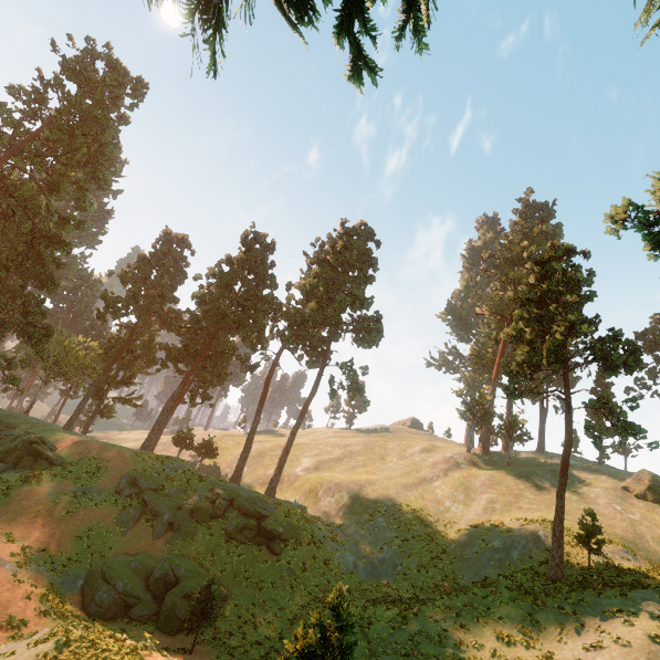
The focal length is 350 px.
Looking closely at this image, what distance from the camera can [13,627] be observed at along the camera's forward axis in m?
16.1

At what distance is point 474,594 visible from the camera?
66.0ft

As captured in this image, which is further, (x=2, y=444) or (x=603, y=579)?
(x=2, y=444)

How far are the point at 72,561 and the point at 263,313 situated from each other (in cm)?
2787

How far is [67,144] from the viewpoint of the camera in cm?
4003

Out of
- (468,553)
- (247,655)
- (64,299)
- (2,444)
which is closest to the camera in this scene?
(247,655)

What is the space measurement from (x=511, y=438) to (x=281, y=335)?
34540mm

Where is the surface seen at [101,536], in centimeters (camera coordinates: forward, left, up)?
(2482, 1625, -1472)

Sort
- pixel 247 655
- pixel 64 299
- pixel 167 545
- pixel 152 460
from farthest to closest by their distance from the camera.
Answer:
pixel 64 299
pixel 152 460
pixel 167 545
pixel 247 655

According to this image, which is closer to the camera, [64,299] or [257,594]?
[257,594]

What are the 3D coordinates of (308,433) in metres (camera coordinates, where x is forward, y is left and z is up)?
(70.28, 4.19, -20.83)

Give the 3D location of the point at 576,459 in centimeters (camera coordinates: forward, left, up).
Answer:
(4917, -3423, -1804)

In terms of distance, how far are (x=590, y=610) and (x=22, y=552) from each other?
106 ft

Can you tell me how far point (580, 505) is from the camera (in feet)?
116

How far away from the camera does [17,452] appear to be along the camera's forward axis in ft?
101

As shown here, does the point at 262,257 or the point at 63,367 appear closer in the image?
the point at 262,257

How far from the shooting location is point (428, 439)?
65.4 meters

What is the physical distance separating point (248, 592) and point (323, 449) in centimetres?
3096

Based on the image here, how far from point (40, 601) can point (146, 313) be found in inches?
1359

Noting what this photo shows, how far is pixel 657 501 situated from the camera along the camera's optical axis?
37.0 meters

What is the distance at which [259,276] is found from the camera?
4549cm

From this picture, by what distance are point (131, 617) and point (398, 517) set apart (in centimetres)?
2201

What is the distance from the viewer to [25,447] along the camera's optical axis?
30.8 meters
